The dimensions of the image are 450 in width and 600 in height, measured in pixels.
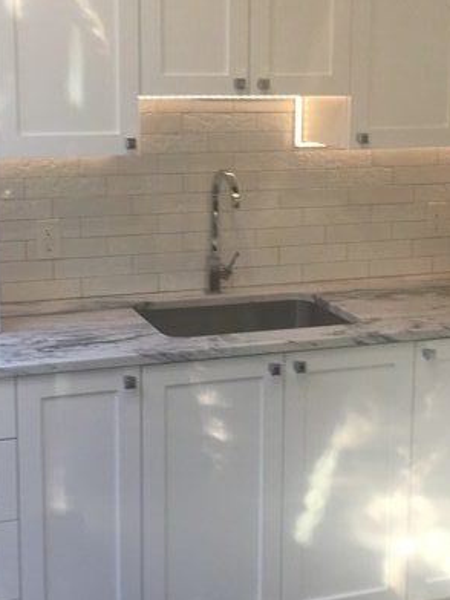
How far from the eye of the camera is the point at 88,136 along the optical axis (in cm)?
271

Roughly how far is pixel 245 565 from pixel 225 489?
0.23 meters

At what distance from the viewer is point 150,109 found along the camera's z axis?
3.08m

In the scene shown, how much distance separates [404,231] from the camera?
3463 millimetres

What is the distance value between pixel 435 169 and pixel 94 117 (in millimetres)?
1303

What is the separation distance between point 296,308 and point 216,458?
2.31ft

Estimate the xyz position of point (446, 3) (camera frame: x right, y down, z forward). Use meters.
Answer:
(0.66, -0.89, 3.02)

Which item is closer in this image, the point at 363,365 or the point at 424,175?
the point at 363,365

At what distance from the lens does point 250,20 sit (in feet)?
9.23

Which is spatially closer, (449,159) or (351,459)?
(351,459)

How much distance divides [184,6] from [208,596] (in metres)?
1.60

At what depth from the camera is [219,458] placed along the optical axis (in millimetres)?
2745

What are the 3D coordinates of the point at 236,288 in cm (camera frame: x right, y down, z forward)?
(4, -4, 327)

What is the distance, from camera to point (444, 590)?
3.06 metres

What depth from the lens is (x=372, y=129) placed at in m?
3.02

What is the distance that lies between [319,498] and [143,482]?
511 millimetres

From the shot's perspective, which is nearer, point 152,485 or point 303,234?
point 152,485

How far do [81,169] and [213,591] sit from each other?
1.26m

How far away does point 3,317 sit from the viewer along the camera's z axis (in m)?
2.88

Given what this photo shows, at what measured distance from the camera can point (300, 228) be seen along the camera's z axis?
10.9ft

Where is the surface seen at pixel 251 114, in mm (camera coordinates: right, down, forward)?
(84, -585, 3190)
